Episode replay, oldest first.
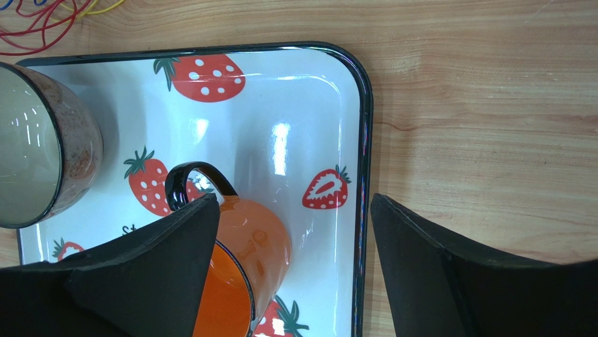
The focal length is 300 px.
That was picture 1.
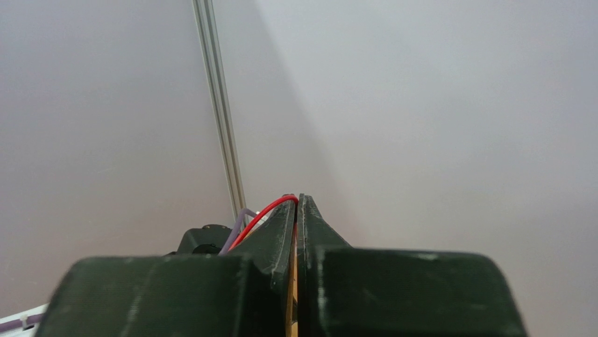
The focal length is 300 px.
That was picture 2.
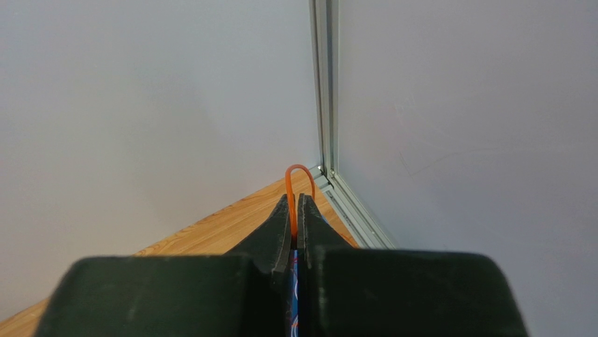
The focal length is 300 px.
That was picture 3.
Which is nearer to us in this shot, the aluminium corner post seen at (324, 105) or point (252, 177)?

aluminium corner post seen at (324, 105)

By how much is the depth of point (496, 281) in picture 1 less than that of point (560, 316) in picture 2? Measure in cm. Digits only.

36.0

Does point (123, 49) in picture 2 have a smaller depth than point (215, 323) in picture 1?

no

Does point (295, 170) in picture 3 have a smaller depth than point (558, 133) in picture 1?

no

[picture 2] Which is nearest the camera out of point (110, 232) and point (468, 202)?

point (468, 202)

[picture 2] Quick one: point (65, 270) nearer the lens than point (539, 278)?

no

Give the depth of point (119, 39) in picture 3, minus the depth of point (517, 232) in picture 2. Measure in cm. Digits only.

-7.7

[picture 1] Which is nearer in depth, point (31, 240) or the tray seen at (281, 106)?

tray seen at (281, 106)

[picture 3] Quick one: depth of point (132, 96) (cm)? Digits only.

38.4

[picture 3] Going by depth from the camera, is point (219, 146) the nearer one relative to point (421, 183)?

no

